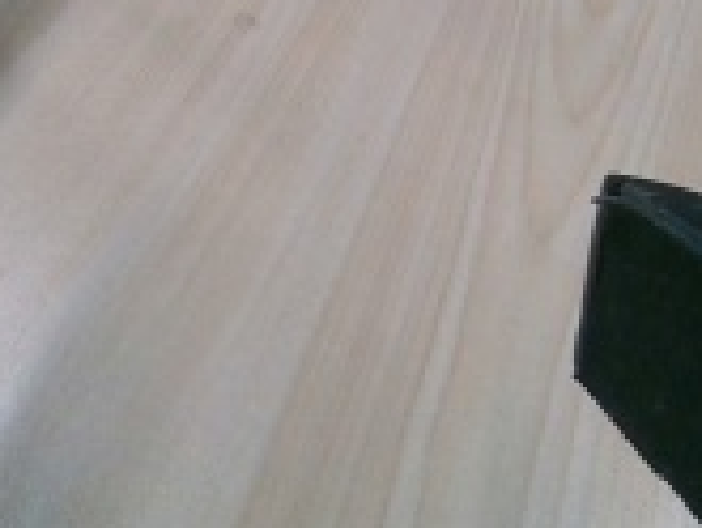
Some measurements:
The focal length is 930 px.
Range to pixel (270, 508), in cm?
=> ~16.0 cm
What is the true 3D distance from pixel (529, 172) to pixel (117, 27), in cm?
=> ~9.9 cm
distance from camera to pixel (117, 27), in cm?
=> ~20.2 cm
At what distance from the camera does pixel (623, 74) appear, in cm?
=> ~25.2 cm
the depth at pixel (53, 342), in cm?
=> ~16.0 cm
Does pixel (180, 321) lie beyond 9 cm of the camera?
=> yes
